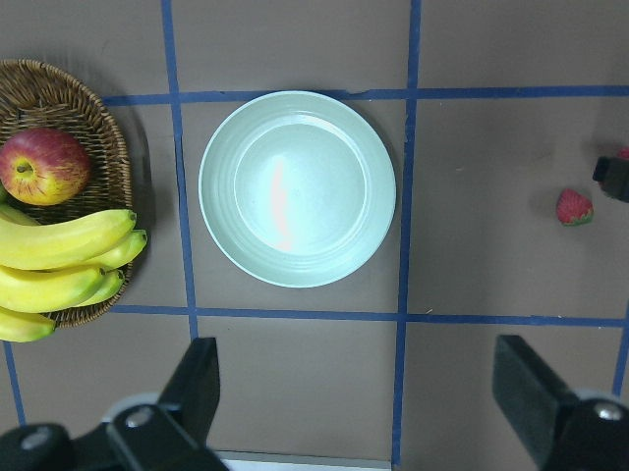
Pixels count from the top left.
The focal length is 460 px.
Operator: When sorting by increasing size, is it an error if the plate near (298, 181) comes earlier than the strawberry near (575, 210)?
Robot: yes
Operator: Which way should the gripper drift, left or right, to bump into the strawberry near (575, 210)?
Robot: right
